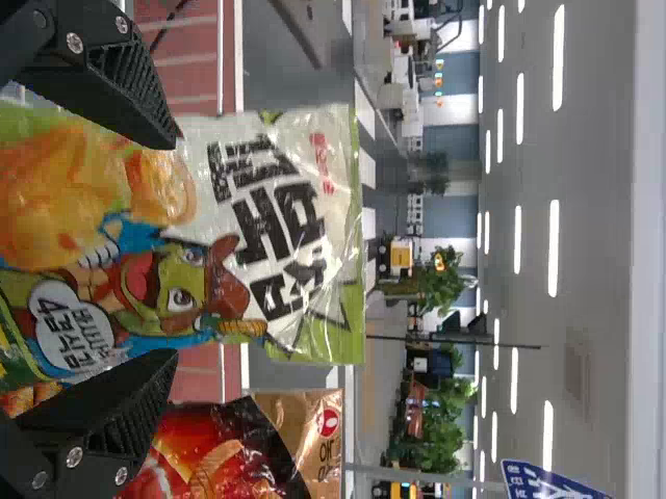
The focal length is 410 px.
Input: From the camera's point of view, how much farther is the brown-and-red bag located at (246, 447) than the spot at (41, 16)? Give it in mm.
Output: ~124 mm
Input: Report the depth value at the spot at (284, 351). Give it in mm.
Output: ~237 mm
Input: Please tell me the depth of the spot at (360, 200) as seen from the camera. Give it in mm.
Output: ~266 mm
